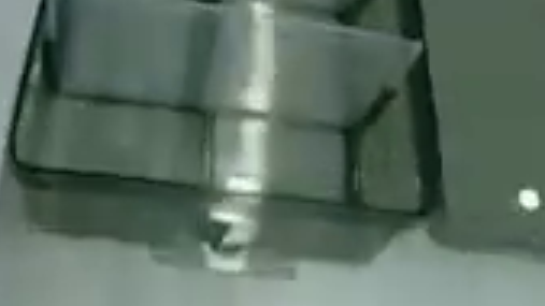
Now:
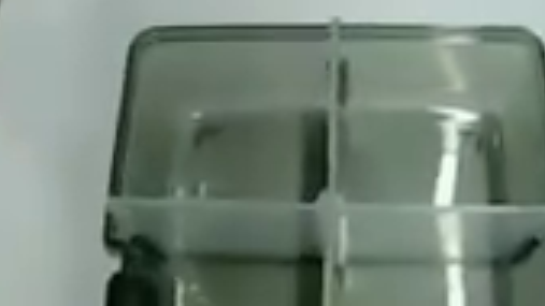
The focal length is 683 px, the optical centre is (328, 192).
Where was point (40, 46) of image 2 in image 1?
out of view
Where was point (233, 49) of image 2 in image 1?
out of view
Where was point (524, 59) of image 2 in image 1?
out of view
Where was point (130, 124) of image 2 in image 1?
out of view
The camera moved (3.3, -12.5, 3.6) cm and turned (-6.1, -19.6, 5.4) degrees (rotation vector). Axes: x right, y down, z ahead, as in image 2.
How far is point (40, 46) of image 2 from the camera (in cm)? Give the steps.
Same point in image 1: out of view, so can't triangulate
Depth: about 23.9 cm
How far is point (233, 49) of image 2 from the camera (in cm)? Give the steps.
Same point in image 1: out of view, so can't triangulate
Depth: about 18.7 cm
